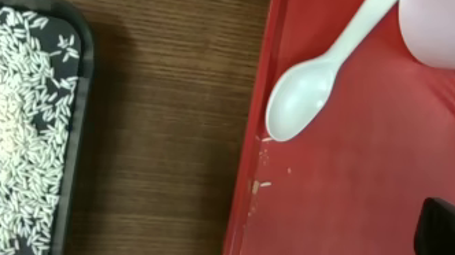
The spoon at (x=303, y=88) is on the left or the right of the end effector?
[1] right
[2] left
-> [1] right
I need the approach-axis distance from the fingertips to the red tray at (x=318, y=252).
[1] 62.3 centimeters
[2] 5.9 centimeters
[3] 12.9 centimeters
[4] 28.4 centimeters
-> [3] 12.9 centimeters
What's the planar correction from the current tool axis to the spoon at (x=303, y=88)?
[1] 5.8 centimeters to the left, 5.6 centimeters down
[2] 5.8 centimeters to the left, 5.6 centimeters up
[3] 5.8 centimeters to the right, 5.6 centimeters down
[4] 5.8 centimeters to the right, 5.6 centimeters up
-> [3] 5.8 centimeters to the right, 5.6 centimeters down
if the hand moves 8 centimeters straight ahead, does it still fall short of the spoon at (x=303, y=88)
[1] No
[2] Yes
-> [2] Yes
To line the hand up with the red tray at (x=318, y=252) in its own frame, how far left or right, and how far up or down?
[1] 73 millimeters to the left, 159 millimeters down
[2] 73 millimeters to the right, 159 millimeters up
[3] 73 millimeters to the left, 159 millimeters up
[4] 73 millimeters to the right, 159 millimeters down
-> [4] 73 millimeters to the right, 159 millimeters down
